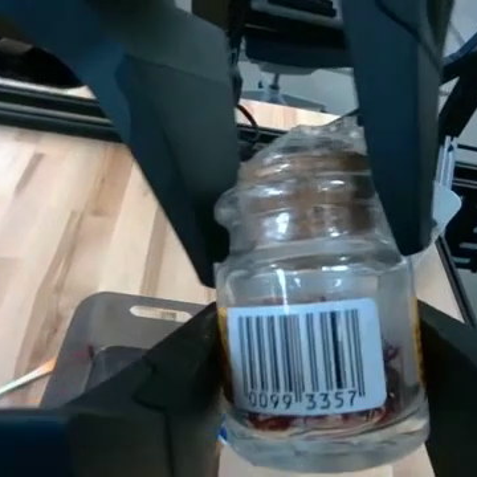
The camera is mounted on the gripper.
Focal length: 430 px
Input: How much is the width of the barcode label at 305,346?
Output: The barcode label at 305,346: about 0.7 inches.
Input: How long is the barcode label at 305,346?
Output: About 1.1 inches.
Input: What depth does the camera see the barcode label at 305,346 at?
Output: Somewhere near 2.8 inches.
